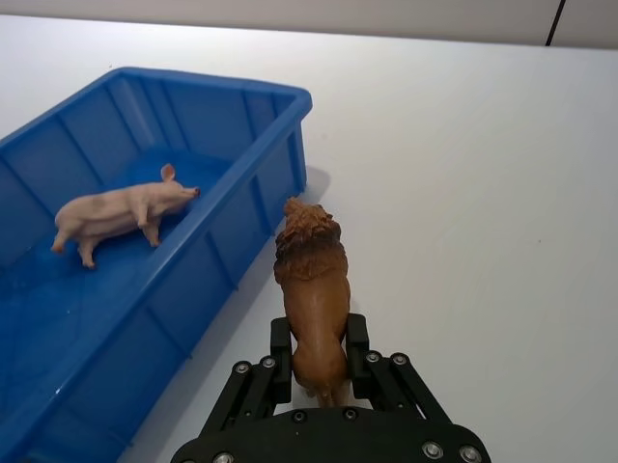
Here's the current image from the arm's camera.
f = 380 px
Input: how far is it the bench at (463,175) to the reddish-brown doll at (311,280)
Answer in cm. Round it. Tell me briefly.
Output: I get 18 cm.
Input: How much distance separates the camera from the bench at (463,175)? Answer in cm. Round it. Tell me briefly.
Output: I'd say 29 cm.
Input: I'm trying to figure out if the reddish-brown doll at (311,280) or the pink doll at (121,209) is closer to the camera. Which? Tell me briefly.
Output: Should be the reddish-brown doll.
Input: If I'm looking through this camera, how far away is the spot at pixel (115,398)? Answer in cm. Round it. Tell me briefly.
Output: Estimated at 16 cm.
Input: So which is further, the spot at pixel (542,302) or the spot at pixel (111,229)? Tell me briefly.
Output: The spot at pixel (111,229), by depth.
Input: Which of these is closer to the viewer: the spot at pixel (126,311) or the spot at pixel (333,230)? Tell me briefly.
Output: That would be the spot at pixel (126,311).
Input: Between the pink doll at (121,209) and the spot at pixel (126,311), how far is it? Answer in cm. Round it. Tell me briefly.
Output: Approximately 13 cm.
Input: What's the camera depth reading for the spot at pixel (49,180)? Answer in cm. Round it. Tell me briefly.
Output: Roughly 27 cm.
